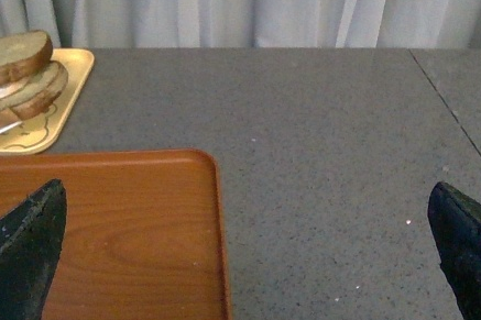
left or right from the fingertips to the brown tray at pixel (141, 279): Left.
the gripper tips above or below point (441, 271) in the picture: Above.
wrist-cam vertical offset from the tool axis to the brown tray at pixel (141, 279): Down by 232 mm.
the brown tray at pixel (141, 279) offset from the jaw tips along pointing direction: 152 mm.
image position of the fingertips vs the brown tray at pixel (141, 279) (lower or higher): Higher.
